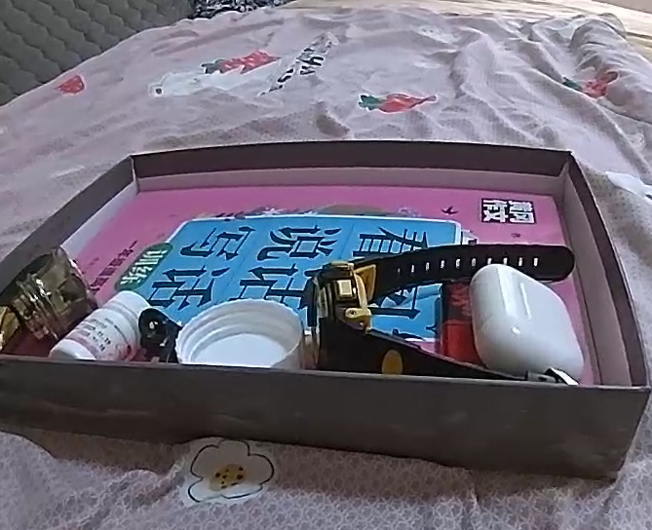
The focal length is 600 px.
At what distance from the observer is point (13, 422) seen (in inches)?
9.17

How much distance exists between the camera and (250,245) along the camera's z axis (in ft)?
1.09

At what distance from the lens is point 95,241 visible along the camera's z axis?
37.1cm

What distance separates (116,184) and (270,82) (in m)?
0.31

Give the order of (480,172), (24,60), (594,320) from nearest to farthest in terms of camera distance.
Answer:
(594,320) → (480,172) → (24,60)

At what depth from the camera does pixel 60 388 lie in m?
0.22

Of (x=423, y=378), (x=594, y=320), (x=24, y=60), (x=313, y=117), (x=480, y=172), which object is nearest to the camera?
(x=423, y=378)

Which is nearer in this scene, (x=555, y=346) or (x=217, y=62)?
(x=555, y=346)

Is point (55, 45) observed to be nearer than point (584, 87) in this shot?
No

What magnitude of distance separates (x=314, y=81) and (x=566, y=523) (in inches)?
21.66

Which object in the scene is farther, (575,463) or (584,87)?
(584,87)

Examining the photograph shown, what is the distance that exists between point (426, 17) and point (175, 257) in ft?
2.48

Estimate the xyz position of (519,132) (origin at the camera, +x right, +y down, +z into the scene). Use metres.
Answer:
(0.161, -0.119, 0.488)

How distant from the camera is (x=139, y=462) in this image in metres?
0.21

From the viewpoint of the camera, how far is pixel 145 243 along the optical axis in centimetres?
35.8

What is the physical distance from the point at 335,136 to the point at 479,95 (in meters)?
0.17

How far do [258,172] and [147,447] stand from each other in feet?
0.77

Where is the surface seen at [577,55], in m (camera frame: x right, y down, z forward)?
(0.324, -0.302, 0.729)

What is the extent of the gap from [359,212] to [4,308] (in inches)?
8.09

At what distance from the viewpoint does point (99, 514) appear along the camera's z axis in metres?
0.19

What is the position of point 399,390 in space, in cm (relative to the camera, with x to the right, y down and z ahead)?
(2.3, 3.9, 18.3)

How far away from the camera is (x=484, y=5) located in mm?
1301

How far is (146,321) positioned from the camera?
0.811 feet
